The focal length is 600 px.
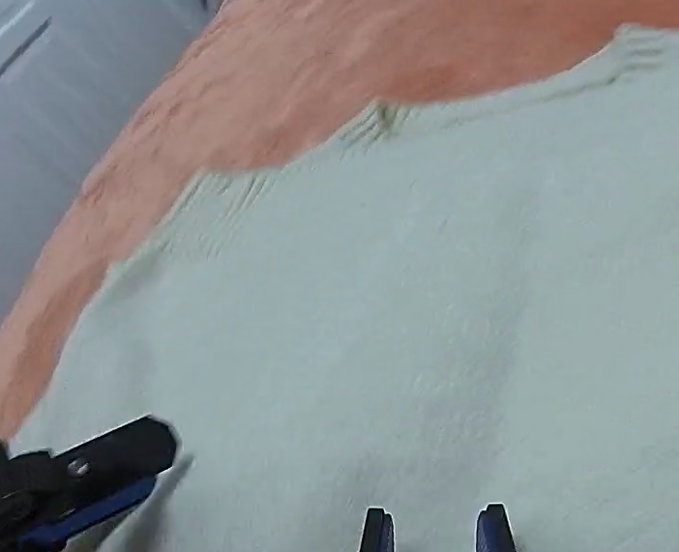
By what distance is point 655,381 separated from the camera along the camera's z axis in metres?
0.130

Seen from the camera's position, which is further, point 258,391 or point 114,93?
point 114,93

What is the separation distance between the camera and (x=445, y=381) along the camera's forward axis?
0.166m

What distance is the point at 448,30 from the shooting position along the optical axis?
1.290ft

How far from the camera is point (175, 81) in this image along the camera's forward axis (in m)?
0.746

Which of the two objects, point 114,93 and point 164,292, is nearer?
point 164,292

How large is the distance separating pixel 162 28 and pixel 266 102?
125.1 cm

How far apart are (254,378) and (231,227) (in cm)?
11.8

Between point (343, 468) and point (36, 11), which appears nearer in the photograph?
point (343, 468)

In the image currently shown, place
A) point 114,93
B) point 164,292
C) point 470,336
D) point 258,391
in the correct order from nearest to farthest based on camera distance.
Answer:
point 470,336, point 258,391, point 164,292, point 114,93

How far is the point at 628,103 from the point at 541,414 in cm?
13.8

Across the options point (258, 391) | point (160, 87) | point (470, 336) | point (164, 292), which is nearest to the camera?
point (470, 336)

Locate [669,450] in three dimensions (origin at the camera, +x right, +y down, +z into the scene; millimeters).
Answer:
(74, 37, 116)

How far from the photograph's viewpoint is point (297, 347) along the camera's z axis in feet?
0.705

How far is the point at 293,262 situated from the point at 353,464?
0.112 meters

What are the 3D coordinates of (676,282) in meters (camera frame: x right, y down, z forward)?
(0.090, -0.001, 0.145)

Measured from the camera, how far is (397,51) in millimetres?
414

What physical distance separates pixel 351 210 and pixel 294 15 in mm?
477

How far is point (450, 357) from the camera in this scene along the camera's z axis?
17.1cm

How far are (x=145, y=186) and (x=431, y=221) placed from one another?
1.241ft

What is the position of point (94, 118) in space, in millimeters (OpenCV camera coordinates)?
(-590, -393, 1332)

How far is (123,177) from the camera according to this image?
0.590 meters

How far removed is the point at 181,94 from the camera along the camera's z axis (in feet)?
2.223
